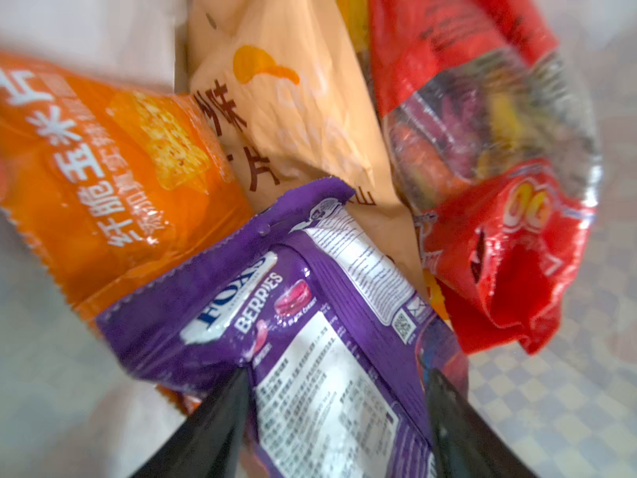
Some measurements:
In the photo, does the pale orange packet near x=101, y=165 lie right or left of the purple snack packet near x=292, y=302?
left
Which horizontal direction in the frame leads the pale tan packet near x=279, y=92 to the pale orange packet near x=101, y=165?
left
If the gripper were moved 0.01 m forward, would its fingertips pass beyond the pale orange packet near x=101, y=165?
No
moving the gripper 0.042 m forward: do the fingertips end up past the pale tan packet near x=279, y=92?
No
